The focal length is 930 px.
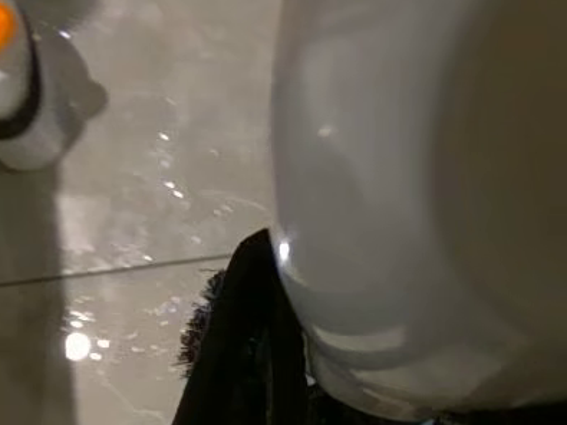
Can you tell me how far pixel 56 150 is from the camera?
68.8 cm

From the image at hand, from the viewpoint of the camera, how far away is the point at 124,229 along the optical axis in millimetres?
709

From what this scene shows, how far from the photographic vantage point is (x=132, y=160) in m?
0.717

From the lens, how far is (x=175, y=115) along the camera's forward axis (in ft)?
2.383

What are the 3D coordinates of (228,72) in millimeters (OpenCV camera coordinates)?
(-43, -107, 738)

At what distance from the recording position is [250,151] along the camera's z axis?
2.426 ft

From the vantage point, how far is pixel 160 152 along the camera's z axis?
72.1 cm

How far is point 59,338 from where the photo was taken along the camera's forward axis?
693mm

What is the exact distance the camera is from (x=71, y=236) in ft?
2.306

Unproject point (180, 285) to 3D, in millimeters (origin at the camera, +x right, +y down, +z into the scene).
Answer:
(-79, 57, 711)

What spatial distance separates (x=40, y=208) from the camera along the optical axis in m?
0.702
